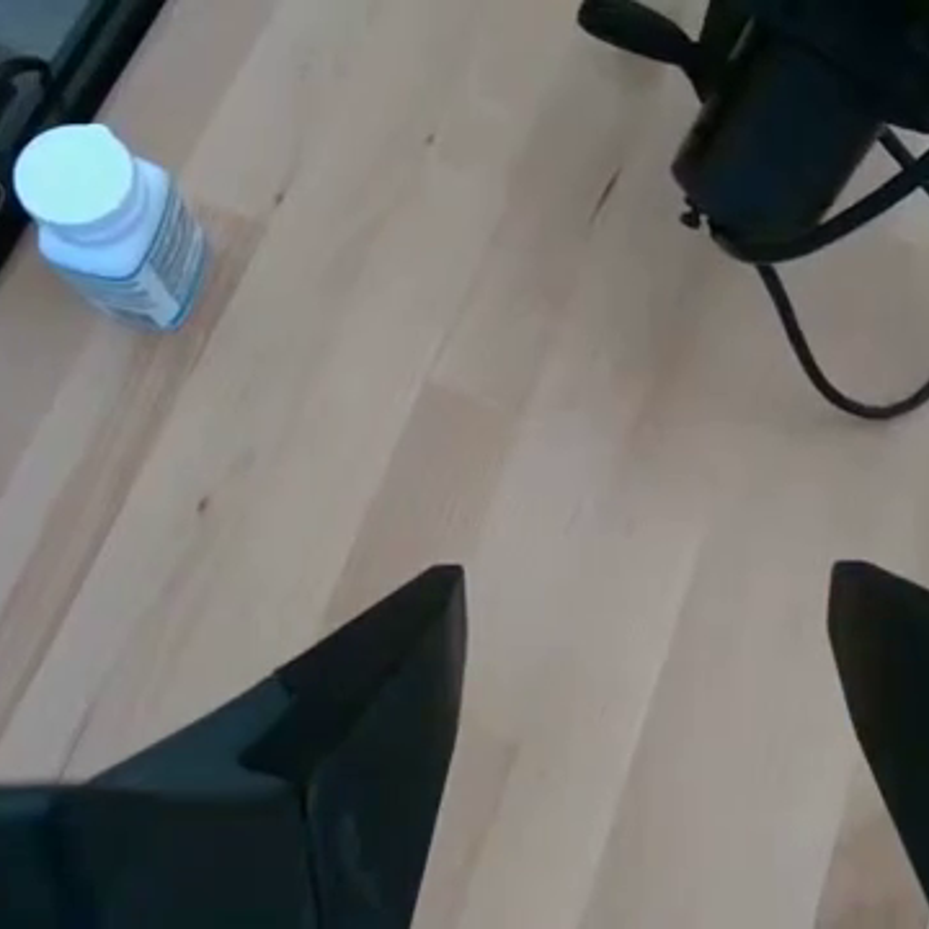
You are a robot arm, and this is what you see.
What's the minimum gripper opening that fits around the white cap at (73, 171)? Round it.
Answer:
~4 centimeters
Is the white bottle at (117, 236) small enough across to fit a 9.4 centimeters opening? (yes/no)
Answer:
yes
Say the depth of the white cap at (73, 171). Round it.
Answer:
~30 centimeters
Please estimate the real-world length of the white bottle at (117, 236), taking its longest visible dimension. Round it.
Answer:
~9 centimeters
